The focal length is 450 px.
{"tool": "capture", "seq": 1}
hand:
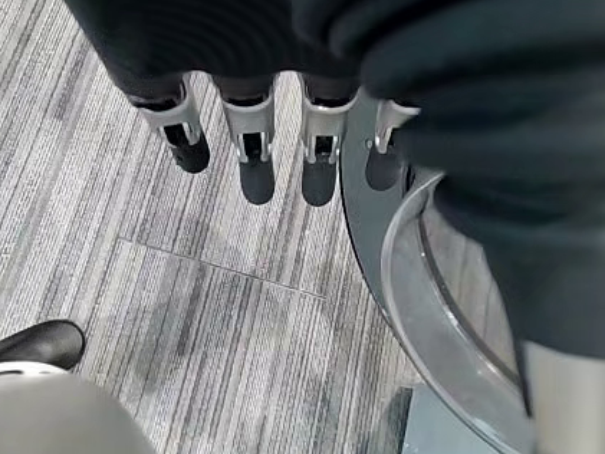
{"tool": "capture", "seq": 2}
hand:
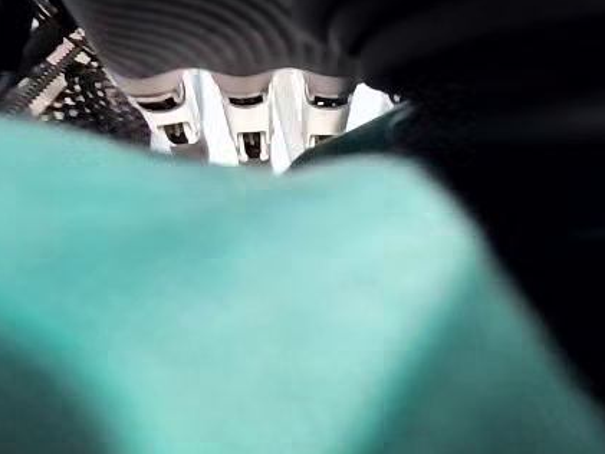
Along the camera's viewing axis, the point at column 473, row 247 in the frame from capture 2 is 0.08 m out.
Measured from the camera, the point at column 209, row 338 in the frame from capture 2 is 0.07 m away.
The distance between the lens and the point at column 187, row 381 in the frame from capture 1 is 0.53 m.
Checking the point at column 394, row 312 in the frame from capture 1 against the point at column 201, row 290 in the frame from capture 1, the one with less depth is the point at column 394, row 312 in the frame from capture 1.
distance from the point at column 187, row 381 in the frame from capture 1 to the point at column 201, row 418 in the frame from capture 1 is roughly 0.05 m
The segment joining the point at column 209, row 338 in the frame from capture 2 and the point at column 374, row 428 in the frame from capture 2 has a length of 0.03 m.
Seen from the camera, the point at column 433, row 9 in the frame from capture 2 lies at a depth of 0.08 m.
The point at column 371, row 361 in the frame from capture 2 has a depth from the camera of 0.07 m.
